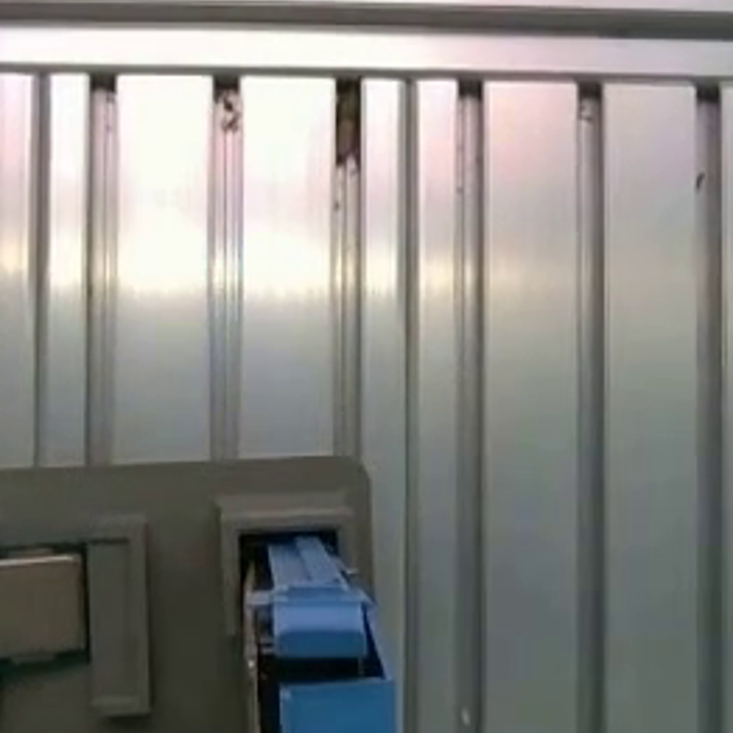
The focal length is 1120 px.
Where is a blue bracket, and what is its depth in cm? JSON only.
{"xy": [337, 709], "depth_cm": 19.8}
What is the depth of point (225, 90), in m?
0.37
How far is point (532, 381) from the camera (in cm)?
36.4
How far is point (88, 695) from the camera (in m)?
0.34
